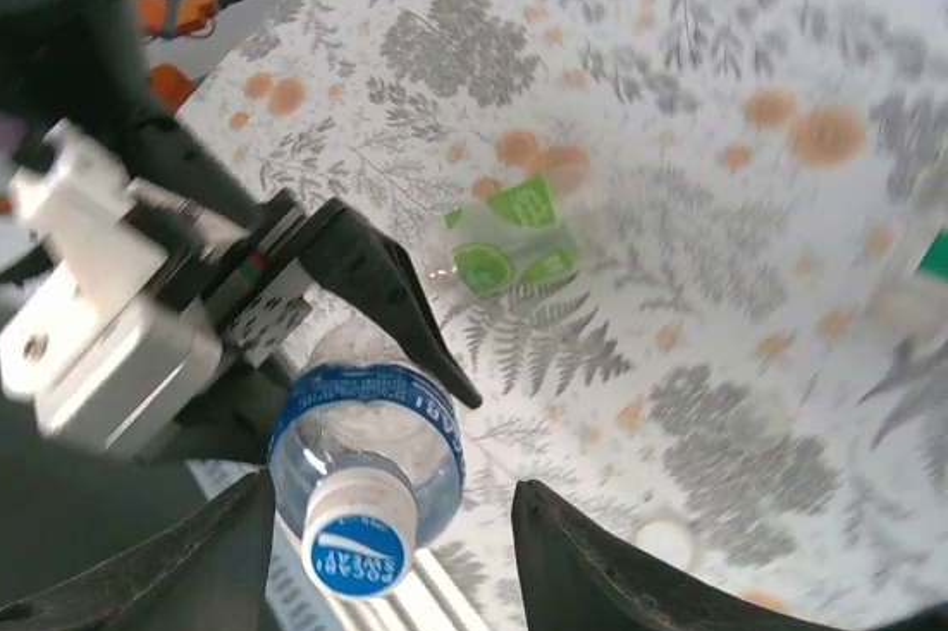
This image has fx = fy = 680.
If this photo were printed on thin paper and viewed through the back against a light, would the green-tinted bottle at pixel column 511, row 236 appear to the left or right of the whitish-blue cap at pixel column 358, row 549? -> left
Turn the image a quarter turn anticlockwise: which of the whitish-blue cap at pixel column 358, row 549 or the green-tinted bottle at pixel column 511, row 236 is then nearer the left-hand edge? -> the green-tinted bottle
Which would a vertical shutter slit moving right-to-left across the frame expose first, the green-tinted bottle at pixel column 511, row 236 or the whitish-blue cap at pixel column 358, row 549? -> the green-tinted bottle
